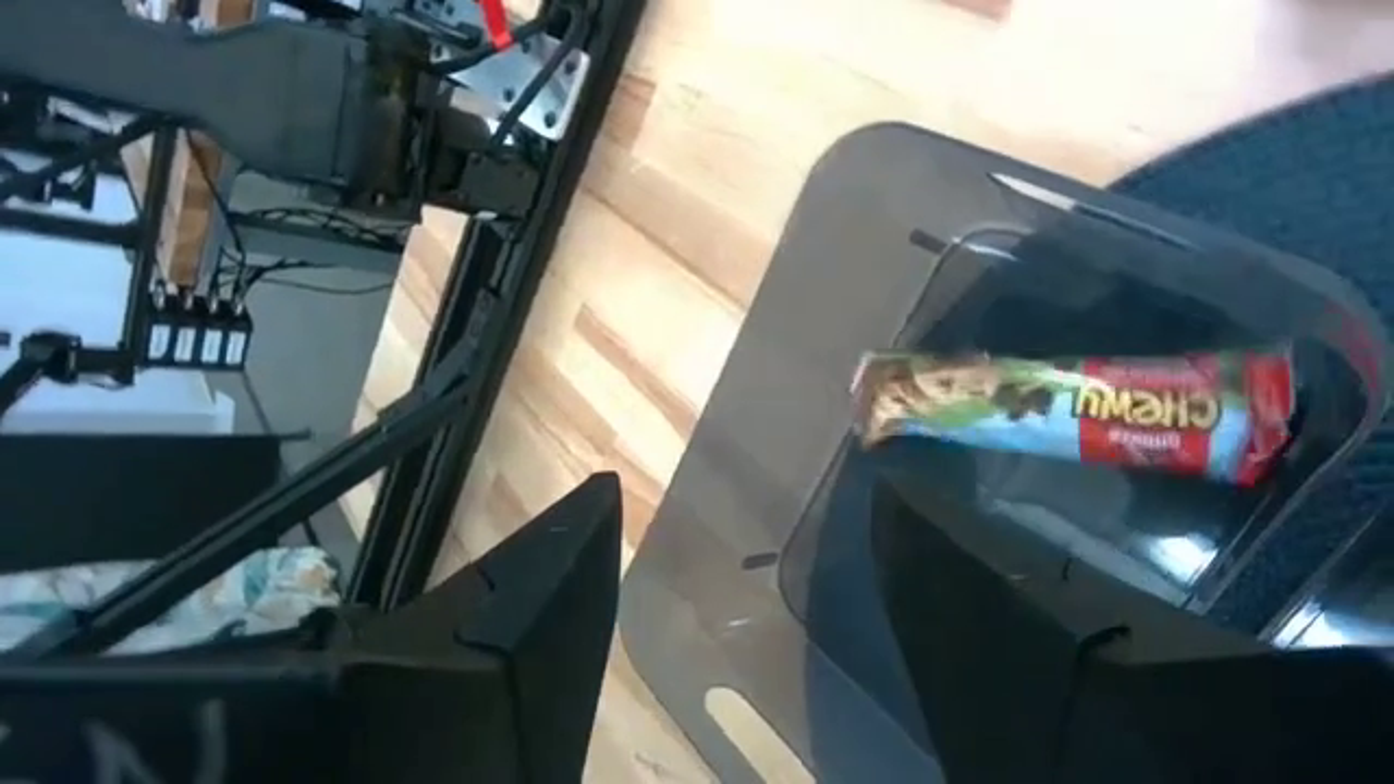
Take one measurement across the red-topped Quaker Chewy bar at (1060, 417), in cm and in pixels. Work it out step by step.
Actual size ≈ 12.2 cm
Edge pixels: (857, 419), (1290, 416)
Apparent size = √((1290 − 857)² + (419 − 416)²) = 433 px
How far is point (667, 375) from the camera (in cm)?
36.3
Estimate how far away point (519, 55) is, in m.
0.400
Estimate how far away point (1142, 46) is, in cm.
22.1
